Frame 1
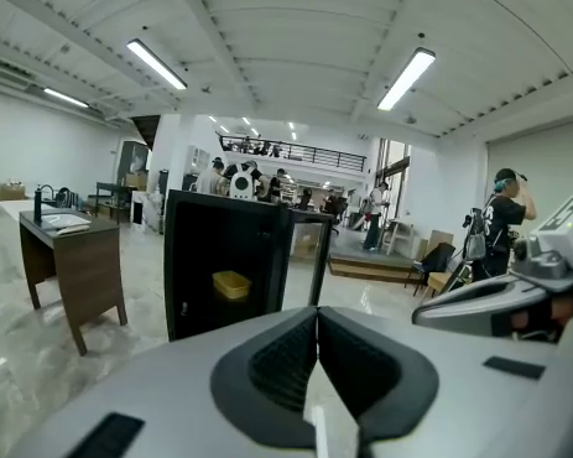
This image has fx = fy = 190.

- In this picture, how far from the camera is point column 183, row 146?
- 3.61 m.
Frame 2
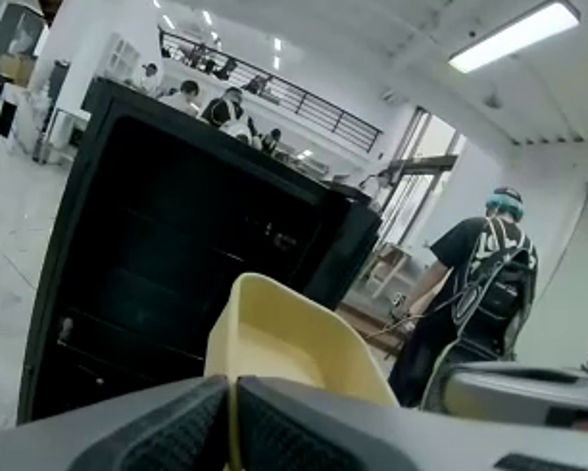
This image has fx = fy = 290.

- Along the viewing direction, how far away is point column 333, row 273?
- 0.40 m.
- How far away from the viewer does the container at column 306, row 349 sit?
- 0.20 m.
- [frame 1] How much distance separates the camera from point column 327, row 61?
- 1.81 m.
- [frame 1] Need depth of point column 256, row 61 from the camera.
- 2.04 m.
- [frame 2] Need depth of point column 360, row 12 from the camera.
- 2.56 m.
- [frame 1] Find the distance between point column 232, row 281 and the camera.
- 0.78 m.
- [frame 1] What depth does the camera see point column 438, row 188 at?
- 2.88 m.
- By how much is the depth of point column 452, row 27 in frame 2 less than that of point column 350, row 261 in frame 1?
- 0.98 m.
